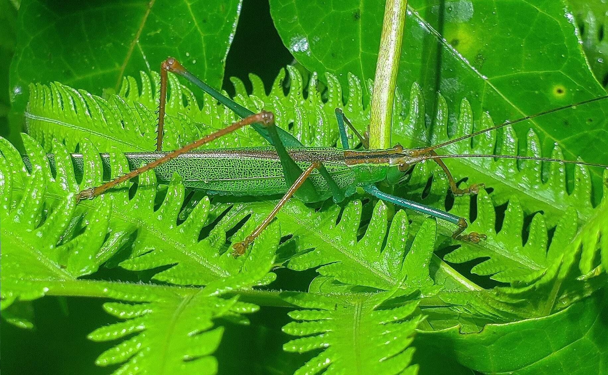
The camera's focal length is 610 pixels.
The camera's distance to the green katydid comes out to 6cm.
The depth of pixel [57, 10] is 7cm.
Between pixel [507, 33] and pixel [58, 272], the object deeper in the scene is pixel [507, 33].
